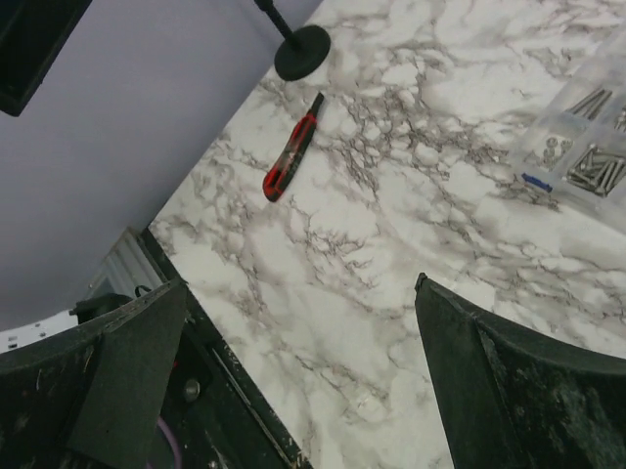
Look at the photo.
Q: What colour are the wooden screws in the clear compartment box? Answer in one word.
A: They're metal
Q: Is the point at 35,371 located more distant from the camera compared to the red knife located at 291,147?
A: No
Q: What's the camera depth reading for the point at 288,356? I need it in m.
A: 0.482 meters
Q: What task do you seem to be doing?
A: Possibly reaching to pick something up from the table
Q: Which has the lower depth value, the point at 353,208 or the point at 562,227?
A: The point at 562,227
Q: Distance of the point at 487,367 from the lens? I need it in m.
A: 0.087 meters
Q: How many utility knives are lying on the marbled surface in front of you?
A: Just one
